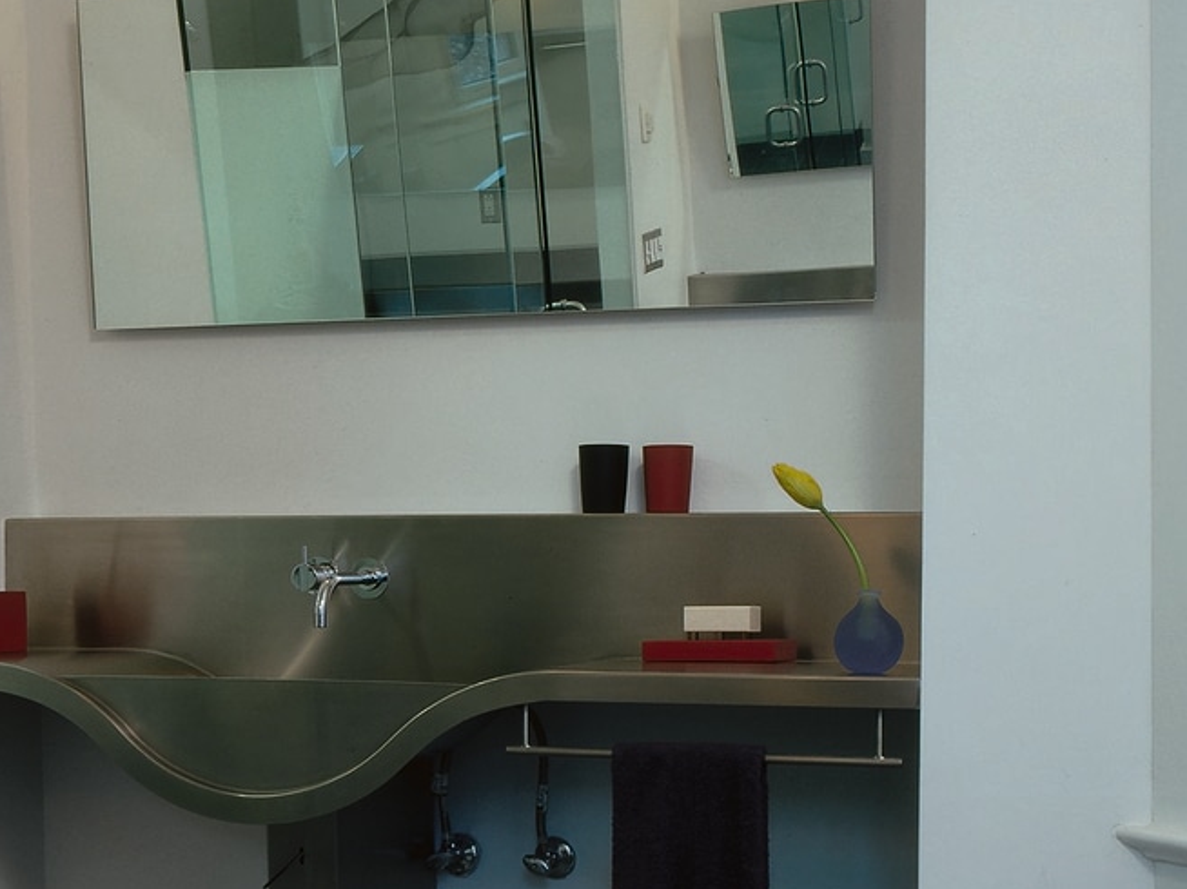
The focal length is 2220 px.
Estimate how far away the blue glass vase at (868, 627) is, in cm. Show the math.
Opposite edges: (869, 589), (869, 676)
True size ≈ 11.8 cm
Apparent size = 676 - 589 = 87 px
Depth = focal length · true size / apparent size = 2220 · 11.8 / 87 = 301.1 cm
